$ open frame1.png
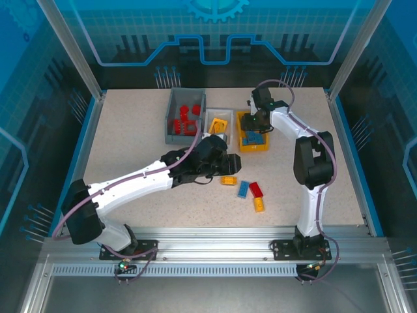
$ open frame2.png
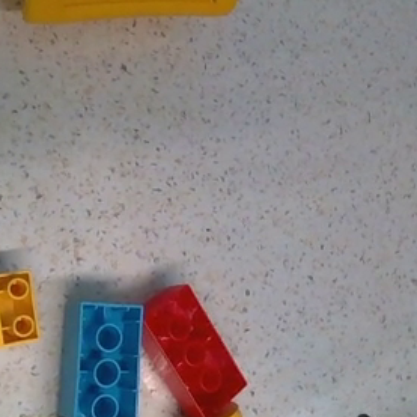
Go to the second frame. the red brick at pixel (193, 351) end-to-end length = 70 mm
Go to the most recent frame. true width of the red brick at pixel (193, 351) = 36 mm
